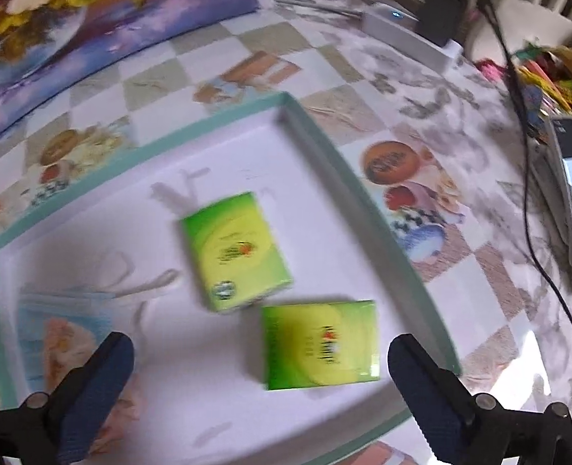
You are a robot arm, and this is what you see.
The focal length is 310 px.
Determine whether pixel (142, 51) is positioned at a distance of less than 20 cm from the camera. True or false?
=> false
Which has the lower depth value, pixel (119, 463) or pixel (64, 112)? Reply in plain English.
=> For pixel (119, 463) versus pixel (64, 112), closer to the camera is pixel (119, 463).
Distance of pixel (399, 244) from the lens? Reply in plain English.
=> Seen from the camera, pixel (399, 244) lies at a depth of 17.4 cm.
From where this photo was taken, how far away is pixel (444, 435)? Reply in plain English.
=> The distance from the camera to pixel (444, 435) is 6.3 cm.
